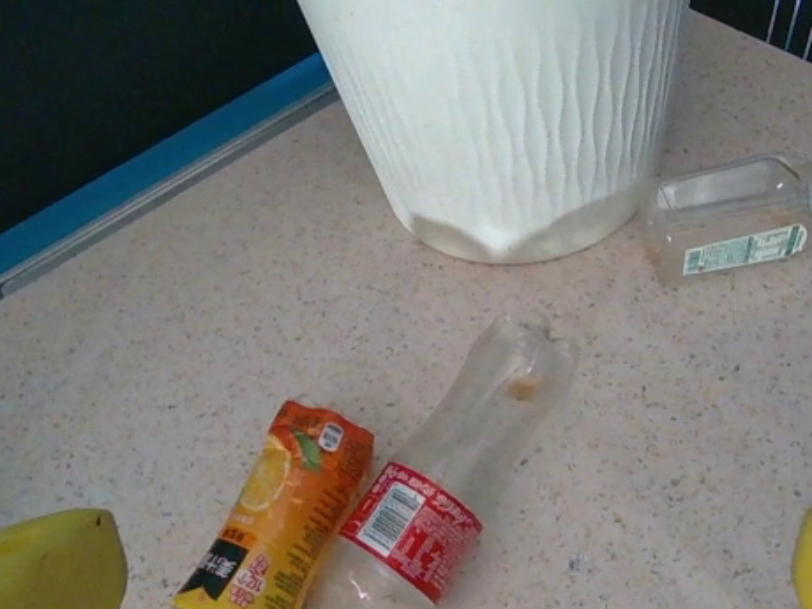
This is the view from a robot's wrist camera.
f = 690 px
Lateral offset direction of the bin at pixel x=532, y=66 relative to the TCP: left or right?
right
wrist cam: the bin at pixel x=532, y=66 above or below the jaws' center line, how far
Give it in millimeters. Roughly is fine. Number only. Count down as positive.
-17
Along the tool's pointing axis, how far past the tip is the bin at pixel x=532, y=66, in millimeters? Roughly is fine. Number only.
296
